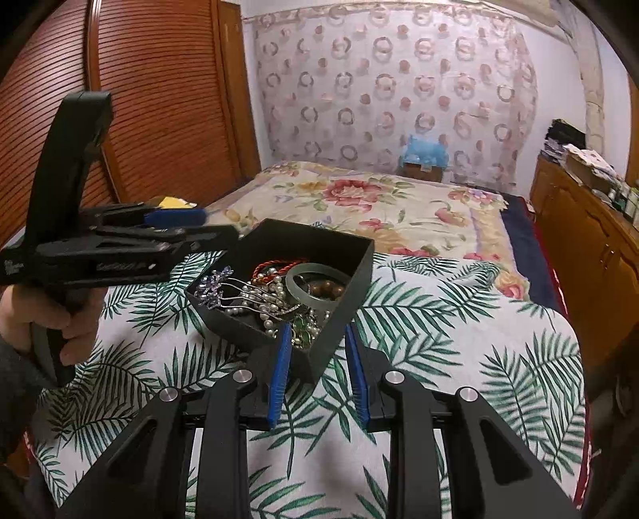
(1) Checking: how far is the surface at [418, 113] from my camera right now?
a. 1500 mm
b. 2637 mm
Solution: a.
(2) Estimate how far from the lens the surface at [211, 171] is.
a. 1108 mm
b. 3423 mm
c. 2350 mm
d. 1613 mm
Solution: a.
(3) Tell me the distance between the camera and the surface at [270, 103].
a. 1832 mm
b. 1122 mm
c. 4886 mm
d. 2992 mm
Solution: a.
